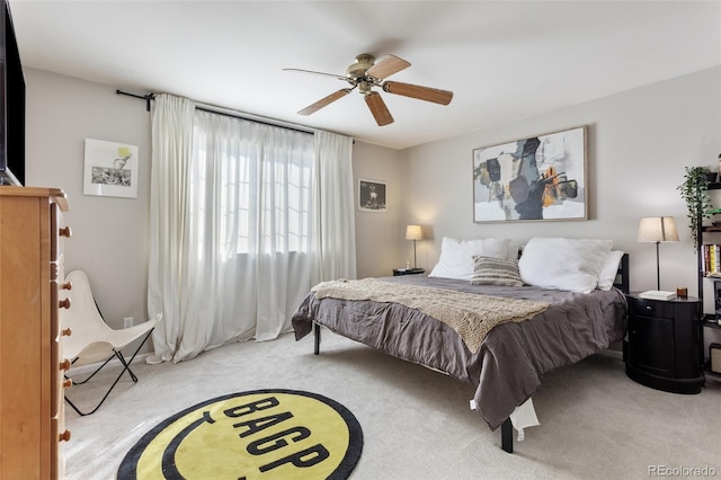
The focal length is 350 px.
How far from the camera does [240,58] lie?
2.61m

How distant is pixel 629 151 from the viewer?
10.6ft

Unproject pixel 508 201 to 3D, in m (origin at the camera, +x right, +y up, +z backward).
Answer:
(1.74, 0.46, -4.11)

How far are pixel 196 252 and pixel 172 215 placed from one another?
0.42 meters

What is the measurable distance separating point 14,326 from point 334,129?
12.6 ft

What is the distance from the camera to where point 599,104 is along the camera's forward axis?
3406 mm

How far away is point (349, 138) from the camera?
4.66m

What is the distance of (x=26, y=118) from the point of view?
273cm

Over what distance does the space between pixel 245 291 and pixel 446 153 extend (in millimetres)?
3161

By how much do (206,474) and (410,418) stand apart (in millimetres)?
1159

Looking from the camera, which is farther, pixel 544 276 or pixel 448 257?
pixel 448 257

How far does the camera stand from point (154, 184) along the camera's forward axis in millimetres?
3234

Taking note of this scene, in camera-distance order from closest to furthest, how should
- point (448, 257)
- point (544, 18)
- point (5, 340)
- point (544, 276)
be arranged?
point (5, 340)
point (544, 18)
point (544, 276)
point (448, 257)

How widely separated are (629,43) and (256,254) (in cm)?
369

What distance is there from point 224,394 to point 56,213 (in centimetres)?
185

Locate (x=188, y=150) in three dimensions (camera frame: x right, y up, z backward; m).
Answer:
(-1.68, 0.87, -3.41)

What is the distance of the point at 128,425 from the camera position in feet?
6.91

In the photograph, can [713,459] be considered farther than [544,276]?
No

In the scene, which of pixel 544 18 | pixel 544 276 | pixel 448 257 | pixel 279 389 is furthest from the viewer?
pixel 448 257

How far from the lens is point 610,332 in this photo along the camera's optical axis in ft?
8.87

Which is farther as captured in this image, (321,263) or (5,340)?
(321,263)

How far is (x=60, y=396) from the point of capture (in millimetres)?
1152

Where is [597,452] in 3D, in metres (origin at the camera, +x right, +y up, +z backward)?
(1.22, -1.10, -1.81)
